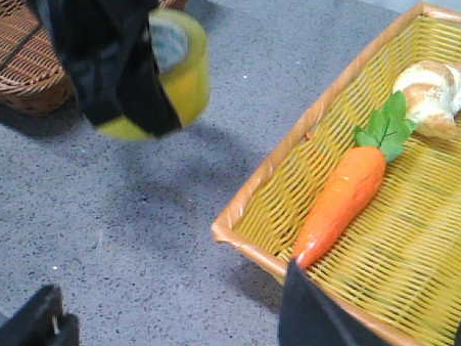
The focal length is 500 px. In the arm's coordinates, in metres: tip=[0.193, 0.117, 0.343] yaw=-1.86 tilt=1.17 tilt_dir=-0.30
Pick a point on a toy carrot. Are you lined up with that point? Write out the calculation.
Toy carrot: at (354, 183)
Where the gripper would land if it went straight down: below the picture
Error right in the picture ≈ 0.147 m
Error up in the picture ≈ 0.232 m
Picture right, in the arm's axes = (cos(yaw), sin(yaw)) = (cos(-1.86), sin(-1.86)) = (-0.285, -0.958)
Picture up, in the arm's axes = (-sin(yaw), cos(yaw)) = (0.958, -0.285)
Move = error right × picture right + error up × picture up = 0.147 × (-0.285, -0.958) + 0.232 × (0.958, -0.285) = (0.180, -0.207) m
New position = tip + move = (0.193, 0.117) + (0.180, -0.207) = (0.373, -0.090) m
Length of the move = √(0.180² + (-0.207)²) = 0.274 m
Lined up (within 0.02 m)? 0.274 ≥ 0.02, so no
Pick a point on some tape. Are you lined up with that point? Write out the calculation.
Tape: at (179, 37)
Where the gripper would land if it went straight down: below the picture
Error right in the picture ≈ 0.007 m
Error up in the picture ≈ 0.289 m
Picture right, in the arm's axes = (cos(yaw), sin(yaw)) = (cos(-1.86), sin(-1.86)) = (-0.285, -0.958)
Picture up, in the arm's axes = (-sin(yaw), cos(yaw)) = (0.958, -0.285)
Move = error right × picture right + error up × picture up = 0.007 × (-0.285, -0.958) + 0.289 × (0.958, -0.285) = (0.275, -0.089) m
New position = tip + move = (0.193, 0.117) + (0.275, -0.089) = (0.468, 0.028) m
Length of the move = √(0.275² + (-0.089)²) = 0.289 m
Lined up (within 0.02 m)? 0.289 ≥ 0.02, so no
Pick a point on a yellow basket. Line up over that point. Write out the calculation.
Yellow basket: at (412, 262)
Where the gripper would land if it went straight down: below the picture
Error right in the picture ≈ 0.187 m
Error up in the picture ≈ 0.179 m
Picture right, in the arm's axes = (cos(yaw), sin(yaw)) = (cos(-1.86), sin(-1.86)) = (-0.285, -0.958)
Picture up, in the arm's axes = (-sin(yaw), cos(yaw)) = (0.958, -0.285)
Move = error right × picture right + error up × picture up = 0.187 × (-0.285, -0.958) + 0.179 × (0.958, -0.285) = (0.118, -0.230) m
New position = tip + move = (0.193, 0.117) + (0.118, -0.230) = (0.311, -0.113) m
Length of the move = √(0.118² + (-0.230)²) = 0.259 m
Lined up before moving (within 0.02 m)? 0.259 ≥ 0.02, so no
